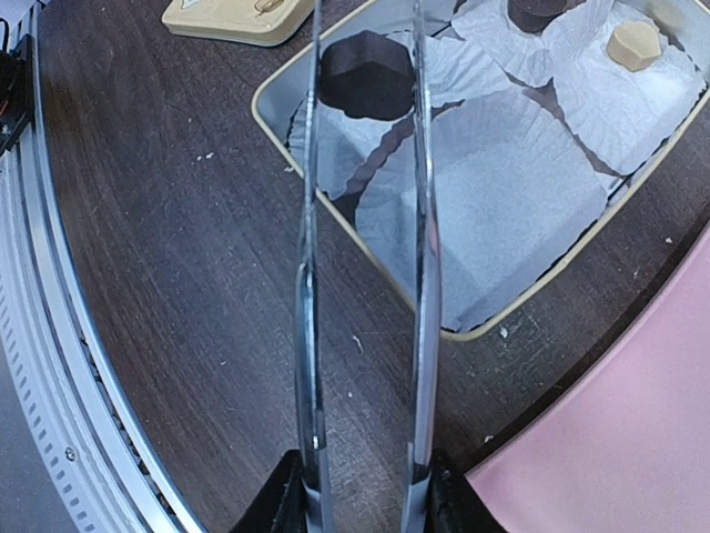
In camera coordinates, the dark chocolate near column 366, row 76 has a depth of 4 inches.
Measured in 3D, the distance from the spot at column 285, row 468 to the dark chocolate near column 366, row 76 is 4 inches.
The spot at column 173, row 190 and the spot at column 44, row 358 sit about 6 inches from each other.
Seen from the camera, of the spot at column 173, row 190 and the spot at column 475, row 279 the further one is the spot at column 173, row 190.
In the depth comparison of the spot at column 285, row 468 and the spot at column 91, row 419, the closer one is the spot at column 285, row 468.
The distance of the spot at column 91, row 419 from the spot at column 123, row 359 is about 2 inches.
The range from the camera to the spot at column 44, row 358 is 8 inches.
